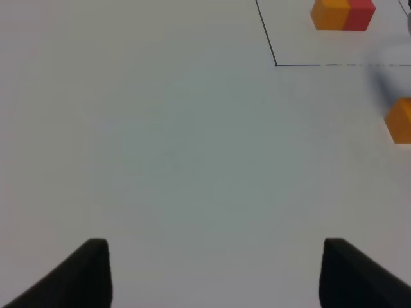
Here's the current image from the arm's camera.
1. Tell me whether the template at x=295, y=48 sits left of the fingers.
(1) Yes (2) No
(2) No
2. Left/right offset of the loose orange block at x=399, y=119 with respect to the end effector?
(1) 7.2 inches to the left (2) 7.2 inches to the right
(2) 7.2 inches to the right
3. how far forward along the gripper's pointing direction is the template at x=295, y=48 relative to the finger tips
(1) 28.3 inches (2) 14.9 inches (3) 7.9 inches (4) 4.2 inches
(2) 14.9 inches
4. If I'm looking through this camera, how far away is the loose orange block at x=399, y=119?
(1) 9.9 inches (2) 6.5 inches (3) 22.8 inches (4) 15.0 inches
(4) 15.0 inches
